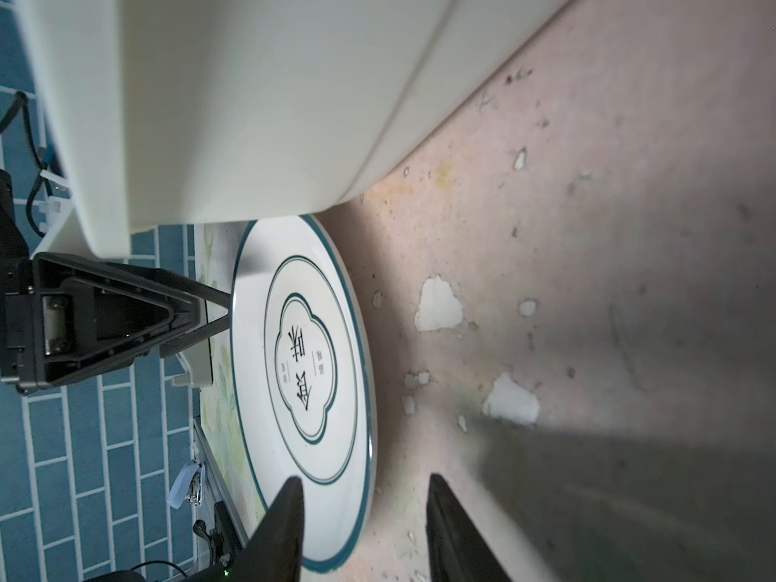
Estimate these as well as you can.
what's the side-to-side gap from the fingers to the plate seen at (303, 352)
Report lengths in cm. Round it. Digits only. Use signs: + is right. -3
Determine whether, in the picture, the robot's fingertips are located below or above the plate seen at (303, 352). below
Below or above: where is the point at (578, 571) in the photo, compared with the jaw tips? below
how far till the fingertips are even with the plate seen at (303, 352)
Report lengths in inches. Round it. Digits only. 3
